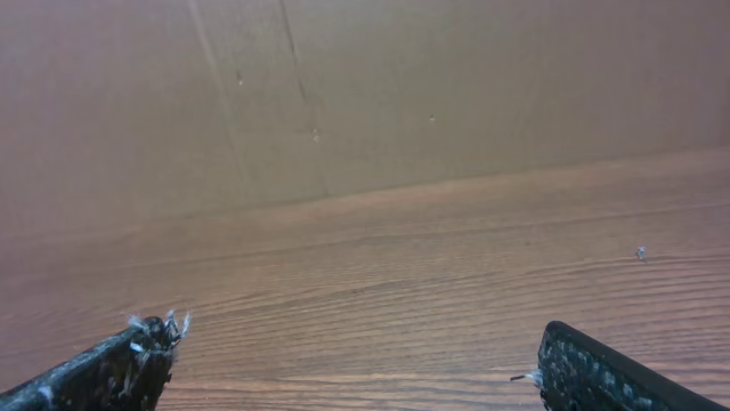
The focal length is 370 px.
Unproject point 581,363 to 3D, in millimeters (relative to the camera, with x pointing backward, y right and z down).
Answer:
(-79, 47, 34)

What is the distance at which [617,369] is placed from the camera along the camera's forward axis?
0.069 m

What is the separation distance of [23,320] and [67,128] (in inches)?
13.76

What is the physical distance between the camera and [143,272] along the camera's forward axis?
54.4 cm

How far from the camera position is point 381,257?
1.498 feet

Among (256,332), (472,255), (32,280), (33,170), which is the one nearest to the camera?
(256,332)

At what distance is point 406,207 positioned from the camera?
56.4cm

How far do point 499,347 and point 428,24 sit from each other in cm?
43.6

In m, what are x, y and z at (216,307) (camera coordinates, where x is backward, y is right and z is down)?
(-0.432, -0.170, 0.122)

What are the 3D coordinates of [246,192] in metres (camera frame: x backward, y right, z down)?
(-0.679, -0.211, -0.021)

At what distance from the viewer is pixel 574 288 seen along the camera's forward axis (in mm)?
346

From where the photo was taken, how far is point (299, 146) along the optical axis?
2.063 ft

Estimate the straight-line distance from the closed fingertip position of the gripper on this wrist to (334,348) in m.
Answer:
0.265

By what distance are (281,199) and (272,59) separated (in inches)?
9.40

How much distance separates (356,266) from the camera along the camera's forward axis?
0.449 metres

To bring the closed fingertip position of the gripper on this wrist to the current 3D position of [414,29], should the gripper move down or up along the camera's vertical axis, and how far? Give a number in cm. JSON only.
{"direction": "up", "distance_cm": 28.6}

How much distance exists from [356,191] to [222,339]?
34.4 centimetres

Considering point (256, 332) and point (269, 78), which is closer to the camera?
point (256, 332)

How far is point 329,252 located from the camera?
0.492 meters

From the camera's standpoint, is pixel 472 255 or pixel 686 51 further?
pixel 686 51

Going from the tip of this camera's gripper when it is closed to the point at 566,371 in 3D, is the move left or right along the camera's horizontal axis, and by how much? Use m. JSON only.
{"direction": "right", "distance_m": 0.047}

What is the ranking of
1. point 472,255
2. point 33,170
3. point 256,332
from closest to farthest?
point 256,332 < point 472,255 < point 33,170

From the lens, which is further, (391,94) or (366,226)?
(391,94)

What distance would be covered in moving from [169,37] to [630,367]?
68.2 cm

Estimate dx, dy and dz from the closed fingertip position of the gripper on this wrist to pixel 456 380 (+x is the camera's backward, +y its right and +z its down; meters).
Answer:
(-0.190, 0.074, 0.102)

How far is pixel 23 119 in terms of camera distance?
0.666 metres

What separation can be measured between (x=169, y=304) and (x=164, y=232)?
0.252 meters
